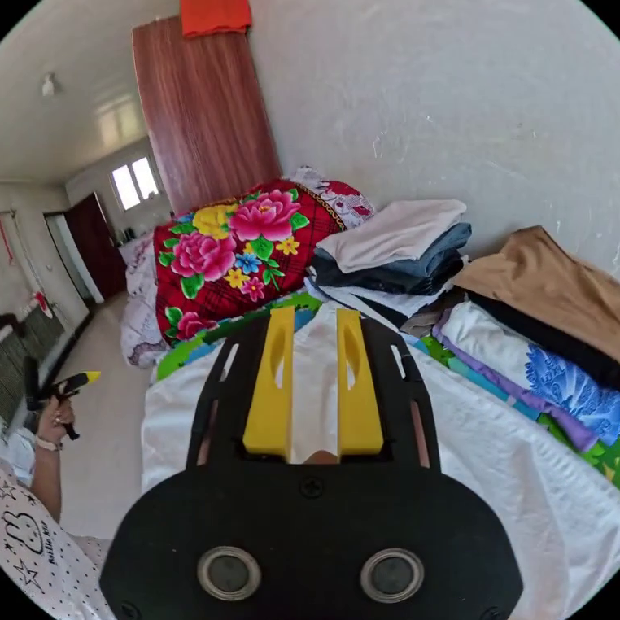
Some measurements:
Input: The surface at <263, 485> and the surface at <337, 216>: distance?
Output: 37.4 in
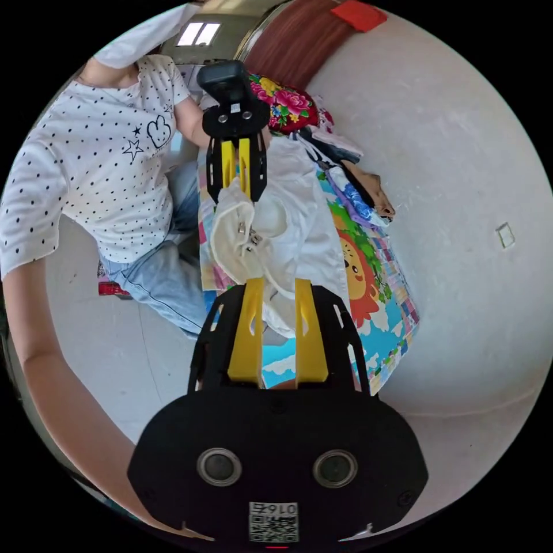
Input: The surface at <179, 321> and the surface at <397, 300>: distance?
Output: 48.0 in
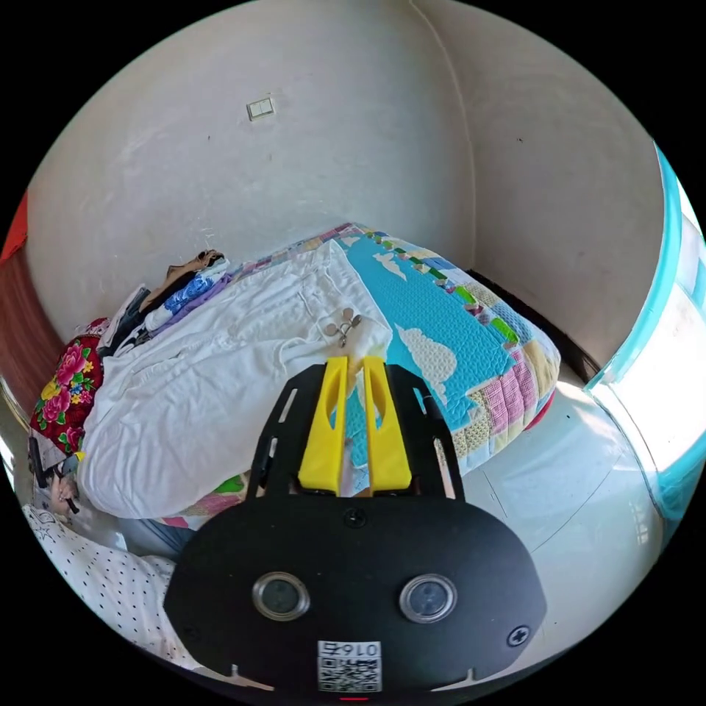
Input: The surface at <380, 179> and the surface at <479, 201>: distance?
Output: 43.8 in
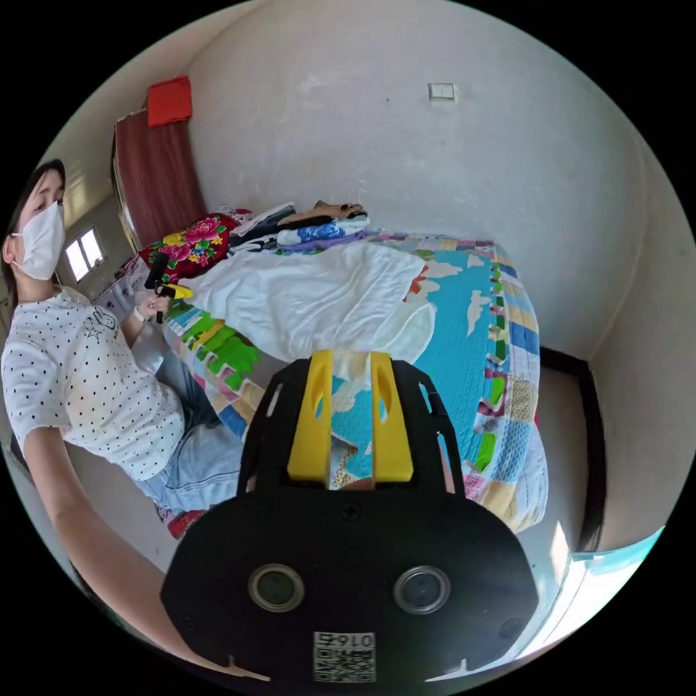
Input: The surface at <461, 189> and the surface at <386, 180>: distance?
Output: 18.4 in
